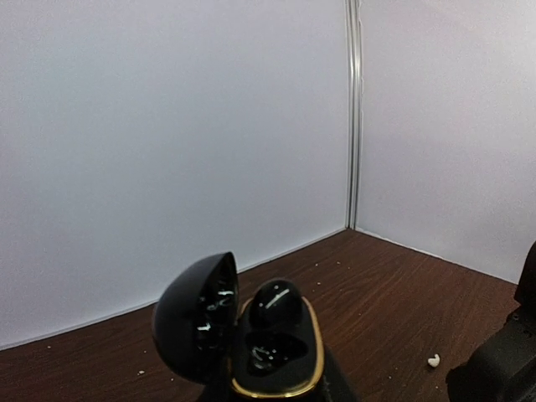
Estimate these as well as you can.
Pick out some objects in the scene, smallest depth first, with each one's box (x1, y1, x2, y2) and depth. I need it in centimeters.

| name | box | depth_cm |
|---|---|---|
| black earbud | [250, 280, 303, 330] | 7.8 |
| small white fragment | [428, 354, 441, 368] | 35.6 |

